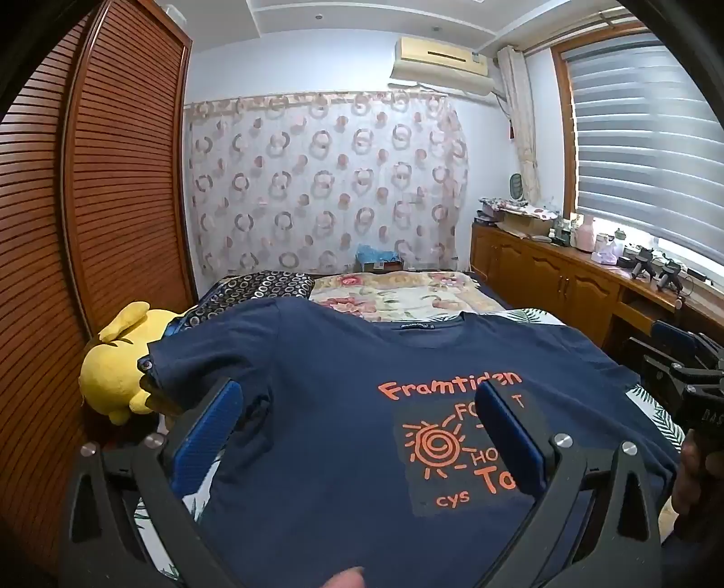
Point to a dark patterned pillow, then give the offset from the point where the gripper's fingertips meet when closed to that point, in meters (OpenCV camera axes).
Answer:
[258, 287], offset (-0.168, -0.057, 0.314)

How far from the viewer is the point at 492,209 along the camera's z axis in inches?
76.31

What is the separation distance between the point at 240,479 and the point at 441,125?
2.448 meters

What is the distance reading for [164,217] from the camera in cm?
92.5

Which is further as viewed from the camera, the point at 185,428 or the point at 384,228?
the point at 384,228

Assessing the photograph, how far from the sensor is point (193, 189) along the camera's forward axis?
5.864 feet

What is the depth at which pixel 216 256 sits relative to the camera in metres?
2.029

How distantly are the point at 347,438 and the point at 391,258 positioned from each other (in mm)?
1944

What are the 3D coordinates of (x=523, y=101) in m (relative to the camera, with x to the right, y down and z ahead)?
(1.327, -1.613, 1.513)

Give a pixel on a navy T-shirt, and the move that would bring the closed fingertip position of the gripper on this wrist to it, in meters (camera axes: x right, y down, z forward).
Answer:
(335,398), offset (-0.028, 0.079, 0.180)

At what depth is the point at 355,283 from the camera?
149.4 centimetres

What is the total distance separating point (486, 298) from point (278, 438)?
1278 mm

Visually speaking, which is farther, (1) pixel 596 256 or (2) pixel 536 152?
(2) pixel 536 152

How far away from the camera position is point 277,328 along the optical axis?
0.337 meters

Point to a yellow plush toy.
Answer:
(116, 367)

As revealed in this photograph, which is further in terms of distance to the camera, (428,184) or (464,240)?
(464,240)

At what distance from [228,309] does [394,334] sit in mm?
258

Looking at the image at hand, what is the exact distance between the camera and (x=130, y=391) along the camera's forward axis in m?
0.421

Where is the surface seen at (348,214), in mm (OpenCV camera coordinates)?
(-87, -676, 2092)

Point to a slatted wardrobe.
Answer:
(109, 181)

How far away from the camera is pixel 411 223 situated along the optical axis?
7.107 feet
